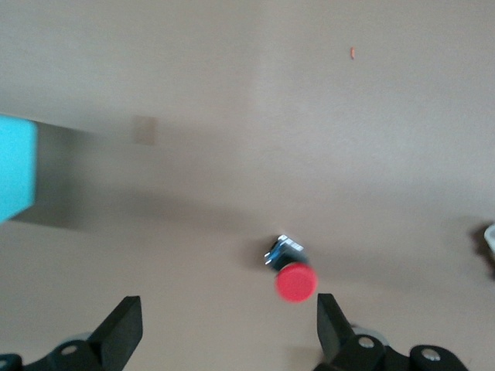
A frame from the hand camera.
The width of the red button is 40 millimetres.
